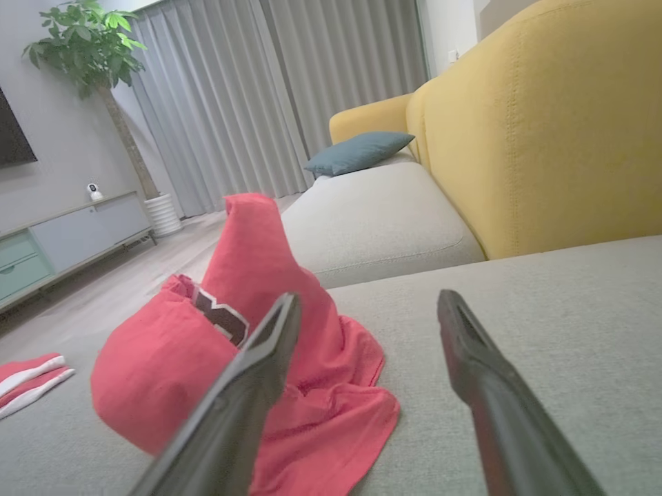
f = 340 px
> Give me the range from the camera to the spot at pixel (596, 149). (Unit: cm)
44.2 cm
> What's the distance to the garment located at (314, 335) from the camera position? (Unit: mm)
256 mm
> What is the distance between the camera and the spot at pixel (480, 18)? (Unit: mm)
1507 mm
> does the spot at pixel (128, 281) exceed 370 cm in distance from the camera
No
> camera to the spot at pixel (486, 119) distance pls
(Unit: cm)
51.7 cm
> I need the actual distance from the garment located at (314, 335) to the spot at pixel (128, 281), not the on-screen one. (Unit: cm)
240.4 cm
